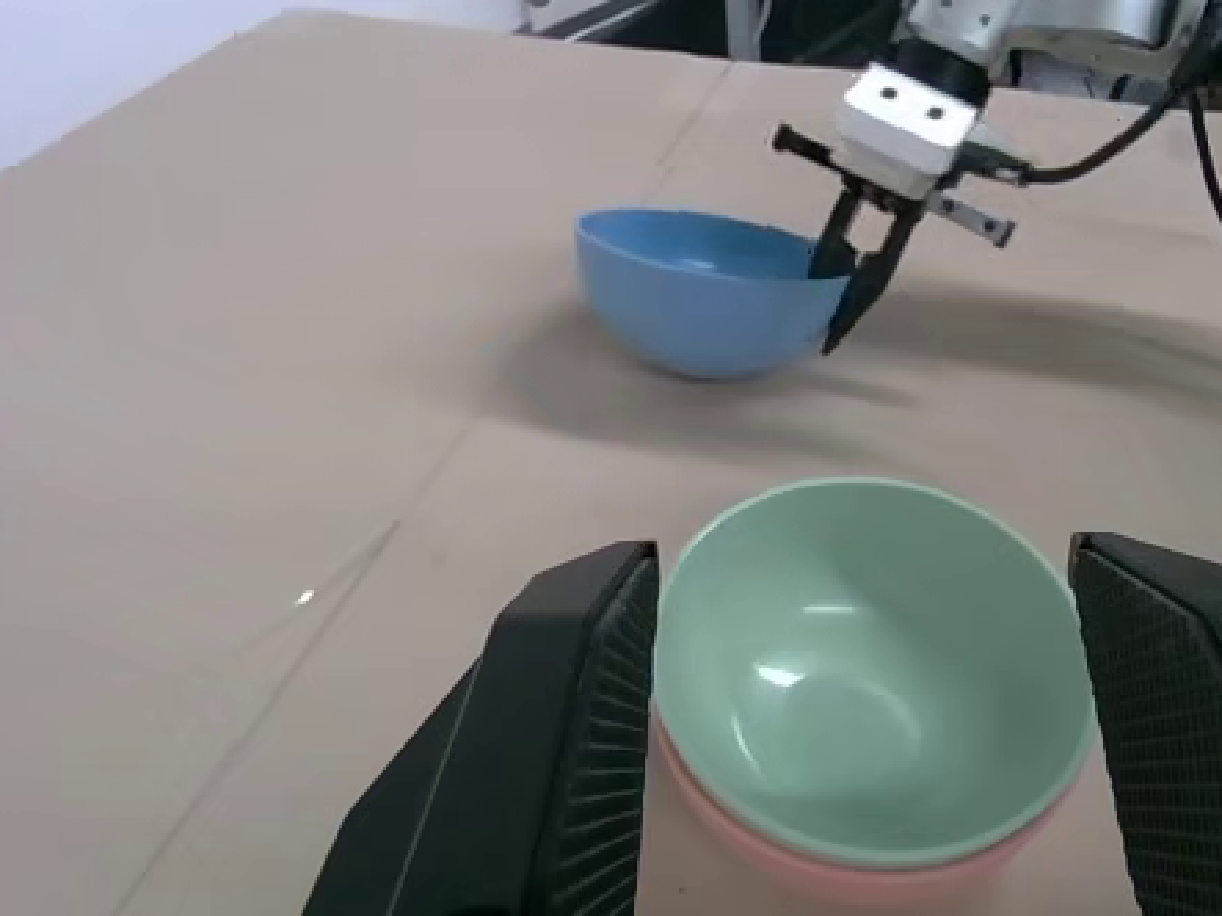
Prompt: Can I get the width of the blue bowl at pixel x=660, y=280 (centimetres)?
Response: 11.2 centimetres

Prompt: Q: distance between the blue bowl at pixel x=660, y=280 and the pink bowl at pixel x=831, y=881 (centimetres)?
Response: 27.0 centimetres

